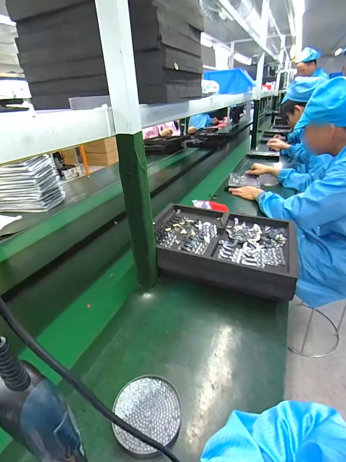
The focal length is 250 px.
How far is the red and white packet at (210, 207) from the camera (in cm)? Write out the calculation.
Edge pixels: (192, 202), (228, 209)
Physical span: about 16.2 cm
Apparent span = sqrt((228 - 192)^2 + (209 - 202)^2) = 37 px
Depth = focal length * physical span / apparent span = 250 * 16.2 / 37 = 109.5 cm
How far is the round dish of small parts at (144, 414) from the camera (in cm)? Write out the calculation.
Edge pixels: (146, 374), (146, 458)
Physical span: about 14.0 cm
Apparent span = 458 - 374 = 84 px
Depth = focal length * physical span / apparent span = 250 * 14.0 / 84 = 41.7 cm
